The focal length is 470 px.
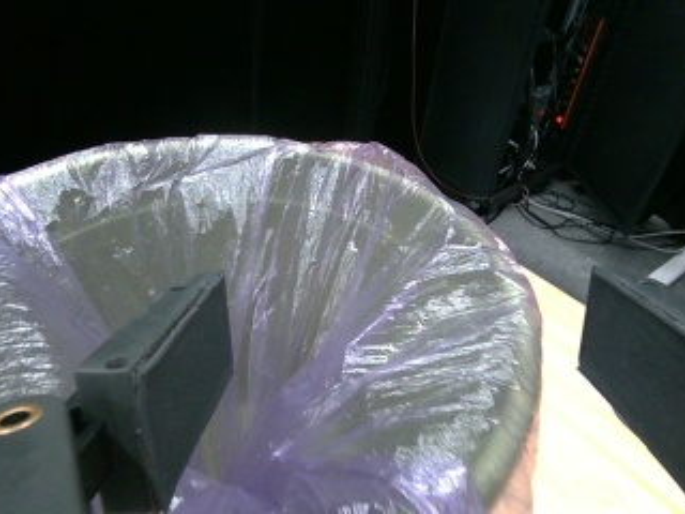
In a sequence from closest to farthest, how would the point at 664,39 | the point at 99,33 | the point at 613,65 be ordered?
the point at 99,33, the point at 664,39, the point at 613,65

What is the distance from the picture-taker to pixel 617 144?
5.413 feet

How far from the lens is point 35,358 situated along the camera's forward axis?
0.482 feet

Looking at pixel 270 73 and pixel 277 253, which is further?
pixel 270 73

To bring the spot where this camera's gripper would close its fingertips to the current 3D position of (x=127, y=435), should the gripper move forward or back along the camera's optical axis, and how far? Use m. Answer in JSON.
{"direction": "back", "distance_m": 0.047}

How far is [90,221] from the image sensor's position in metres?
0.20

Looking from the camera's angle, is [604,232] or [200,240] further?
[604,232]

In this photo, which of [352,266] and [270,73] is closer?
[352,266]

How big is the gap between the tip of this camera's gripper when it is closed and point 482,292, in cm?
5.1

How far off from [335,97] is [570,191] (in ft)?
3.85

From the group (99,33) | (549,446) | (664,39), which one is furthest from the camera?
(664,39)

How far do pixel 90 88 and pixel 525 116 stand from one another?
1.44m

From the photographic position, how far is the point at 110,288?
0.674 ft

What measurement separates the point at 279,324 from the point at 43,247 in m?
0.10

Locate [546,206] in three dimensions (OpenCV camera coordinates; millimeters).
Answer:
(869, -214, 1933)

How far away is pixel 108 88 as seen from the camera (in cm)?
117.5

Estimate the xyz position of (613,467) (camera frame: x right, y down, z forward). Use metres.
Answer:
(0.197, 0.154, 0.327)

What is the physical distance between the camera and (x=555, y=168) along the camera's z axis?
2018 millimetres

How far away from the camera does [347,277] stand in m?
0.22

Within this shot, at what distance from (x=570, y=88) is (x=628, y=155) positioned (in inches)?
15.95

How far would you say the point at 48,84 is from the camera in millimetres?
1091

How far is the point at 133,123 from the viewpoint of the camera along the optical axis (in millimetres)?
1259

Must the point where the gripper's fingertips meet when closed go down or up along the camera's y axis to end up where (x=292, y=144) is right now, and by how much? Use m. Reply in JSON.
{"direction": "up", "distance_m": 0.062}

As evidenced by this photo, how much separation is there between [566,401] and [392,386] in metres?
0.30

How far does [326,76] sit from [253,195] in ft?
4.70

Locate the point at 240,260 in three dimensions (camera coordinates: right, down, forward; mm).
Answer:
(-48, 2, 224)

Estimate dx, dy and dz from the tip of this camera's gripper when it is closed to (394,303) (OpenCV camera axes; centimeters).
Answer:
(0.4, 0.9, 4.9)
